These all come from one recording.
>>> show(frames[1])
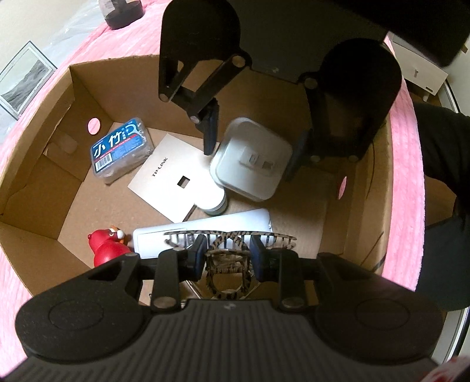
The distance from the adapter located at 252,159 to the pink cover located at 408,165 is 220 mm.
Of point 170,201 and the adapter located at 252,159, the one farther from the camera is point 170,201.
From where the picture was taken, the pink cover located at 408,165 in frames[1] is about 219 mm away.
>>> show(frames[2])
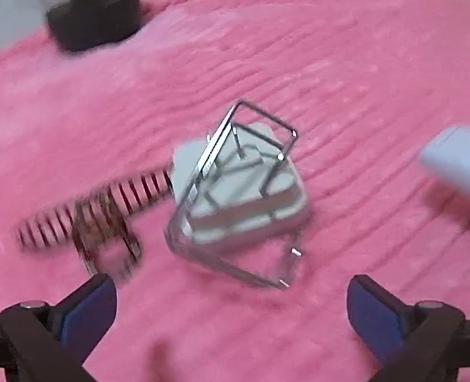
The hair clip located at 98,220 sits 243 mm from the camera.
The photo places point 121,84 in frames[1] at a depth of 204 mm.
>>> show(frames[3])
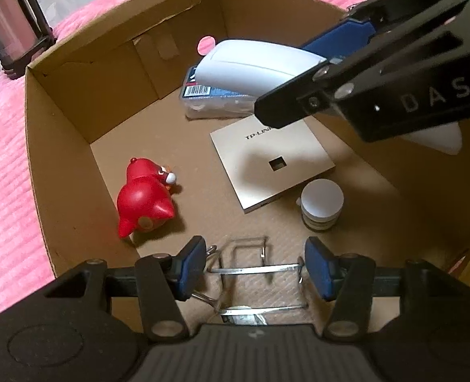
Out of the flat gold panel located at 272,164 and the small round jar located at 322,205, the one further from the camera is the flat gold panel.
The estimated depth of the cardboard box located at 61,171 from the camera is 186 mm.
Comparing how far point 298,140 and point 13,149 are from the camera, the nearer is point 298,140.
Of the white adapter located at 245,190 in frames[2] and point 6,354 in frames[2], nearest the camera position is point 6,354 in frames[2].
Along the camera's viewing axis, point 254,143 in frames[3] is 267 mm out.
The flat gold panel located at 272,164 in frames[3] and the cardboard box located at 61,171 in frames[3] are 168 mm apart.
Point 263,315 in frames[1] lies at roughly 55 mm from the camera.
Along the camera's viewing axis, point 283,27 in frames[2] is 426 mm out.
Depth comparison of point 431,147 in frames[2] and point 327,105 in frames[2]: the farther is point 327,105 in frames[2].
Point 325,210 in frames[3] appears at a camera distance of 202 mm.
